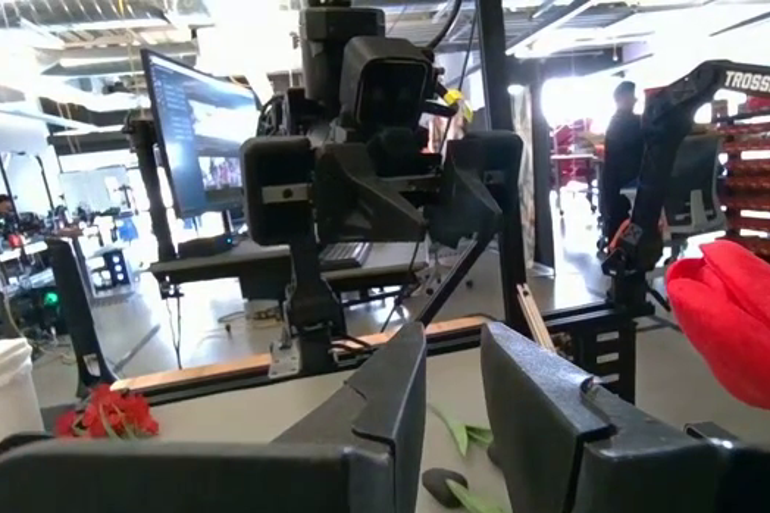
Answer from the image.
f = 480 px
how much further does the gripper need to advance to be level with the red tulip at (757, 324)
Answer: 11 mm forward.
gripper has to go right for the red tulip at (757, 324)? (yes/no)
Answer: yes
